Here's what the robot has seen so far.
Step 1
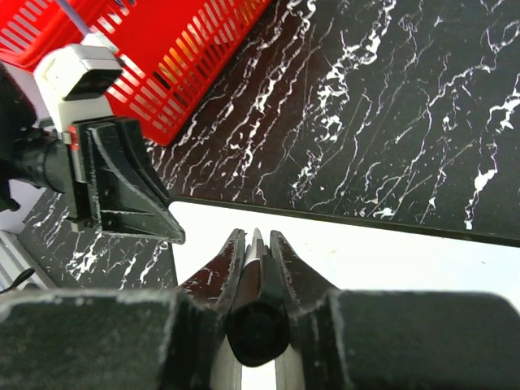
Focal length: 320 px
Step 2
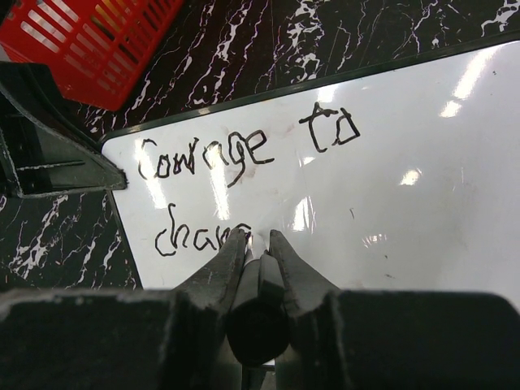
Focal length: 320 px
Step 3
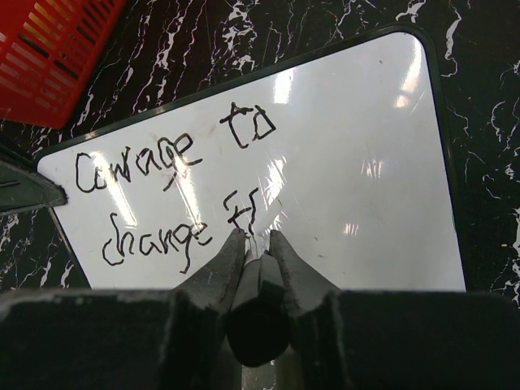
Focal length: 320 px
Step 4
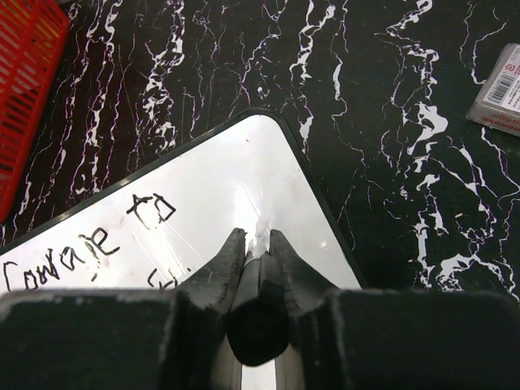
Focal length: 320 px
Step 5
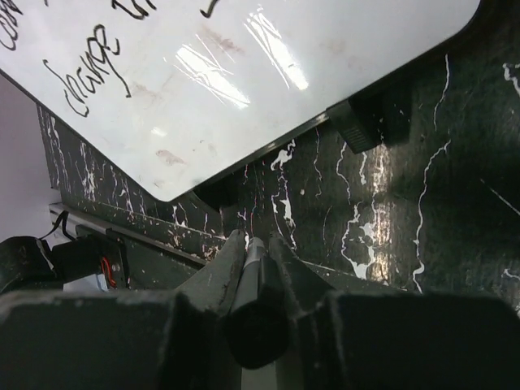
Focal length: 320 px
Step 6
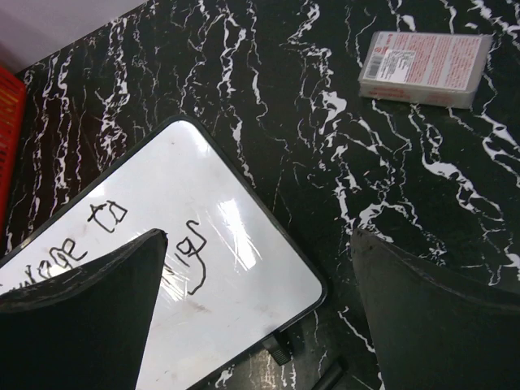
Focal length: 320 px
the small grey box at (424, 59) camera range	32 centimetres
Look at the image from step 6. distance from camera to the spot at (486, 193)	29 centimetres
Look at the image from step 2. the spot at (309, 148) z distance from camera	20 centimetres
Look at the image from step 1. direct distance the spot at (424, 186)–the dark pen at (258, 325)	33 centimetres
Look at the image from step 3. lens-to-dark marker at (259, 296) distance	7 centimetres
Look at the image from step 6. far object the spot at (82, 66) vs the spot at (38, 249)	the spot at (82, 66)
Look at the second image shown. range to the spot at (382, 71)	18 centimetres
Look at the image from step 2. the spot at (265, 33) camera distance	42 centimetres
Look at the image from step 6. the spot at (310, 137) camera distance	37 centimetres
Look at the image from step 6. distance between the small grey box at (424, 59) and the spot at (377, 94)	5 centimetres
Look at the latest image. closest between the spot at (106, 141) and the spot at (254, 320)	the spot at (254, 320)
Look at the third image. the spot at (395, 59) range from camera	18 centimetres
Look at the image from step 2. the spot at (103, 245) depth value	40 centimetres
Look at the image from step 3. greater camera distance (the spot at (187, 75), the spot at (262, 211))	the spot at (187, 75)
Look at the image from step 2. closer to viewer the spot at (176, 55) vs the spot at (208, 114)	the spot at (208, 114)
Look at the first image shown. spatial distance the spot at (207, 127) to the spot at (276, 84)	13 centimetres
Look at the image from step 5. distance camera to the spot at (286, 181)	24 centimetres
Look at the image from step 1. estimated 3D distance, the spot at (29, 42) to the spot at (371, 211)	64 centimetres
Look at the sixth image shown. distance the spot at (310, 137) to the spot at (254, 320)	21 centimetres
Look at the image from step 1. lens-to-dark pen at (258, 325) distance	8 centimetres
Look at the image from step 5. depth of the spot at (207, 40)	17 centimetres
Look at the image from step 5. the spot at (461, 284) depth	17 centimetres
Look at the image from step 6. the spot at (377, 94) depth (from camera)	35 centimetres
